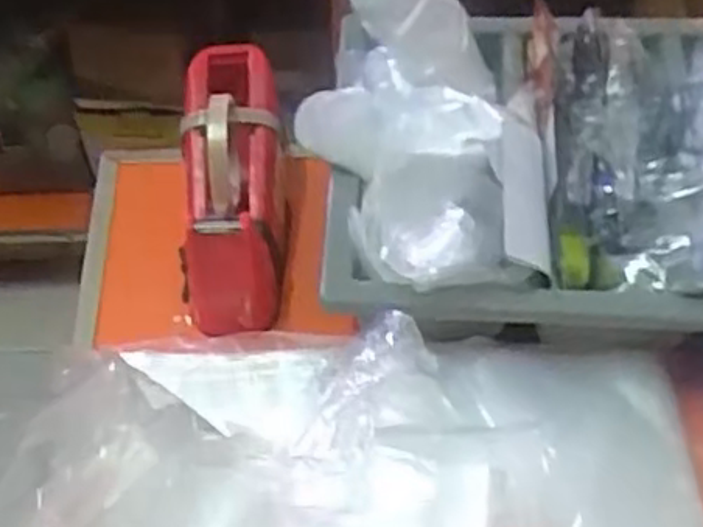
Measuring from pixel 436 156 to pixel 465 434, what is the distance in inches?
7.15

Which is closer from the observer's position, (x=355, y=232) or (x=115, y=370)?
(x=115, y=370)

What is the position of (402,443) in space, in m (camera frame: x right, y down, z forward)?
(0.029, 0.103, 0.539)

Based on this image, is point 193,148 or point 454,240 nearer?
point 454,240

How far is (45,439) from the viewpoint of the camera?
456mm

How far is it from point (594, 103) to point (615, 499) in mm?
266

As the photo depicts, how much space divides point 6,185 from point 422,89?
1072mm

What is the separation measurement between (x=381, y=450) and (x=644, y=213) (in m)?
0.247

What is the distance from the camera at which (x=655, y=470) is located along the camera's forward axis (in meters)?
0.549

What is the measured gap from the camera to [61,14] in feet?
4.381

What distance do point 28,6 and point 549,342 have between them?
3.325ft

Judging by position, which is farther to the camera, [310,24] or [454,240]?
[310,24]

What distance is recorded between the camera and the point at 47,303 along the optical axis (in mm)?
1600

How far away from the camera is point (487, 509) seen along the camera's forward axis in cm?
50.9

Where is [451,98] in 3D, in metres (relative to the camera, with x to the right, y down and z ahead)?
(0.067, -0.111, 0.653)

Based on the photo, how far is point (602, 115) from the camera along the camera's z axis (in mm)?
642

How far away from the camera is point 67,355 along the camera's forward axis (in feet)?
1.865

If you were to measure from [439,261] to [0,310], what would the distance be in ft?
4.062

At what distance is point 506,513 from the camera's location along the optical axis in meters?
0.511

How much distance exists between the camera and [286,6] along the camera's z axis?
1.260 m

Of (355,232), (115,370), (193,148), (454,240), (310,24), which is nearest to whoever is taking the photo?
(115,370)

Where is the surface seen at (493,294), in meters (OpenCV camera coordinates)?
(0.086, 0.019, 0.584)

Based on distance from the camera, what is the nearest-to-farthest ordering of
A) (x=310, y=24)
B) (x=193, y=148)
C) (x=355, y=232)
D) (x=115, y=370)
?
1. (x=115, y=370)
2. (x=355, y=232)
3. (x=193, y=148)
4. (x=310, y=24)
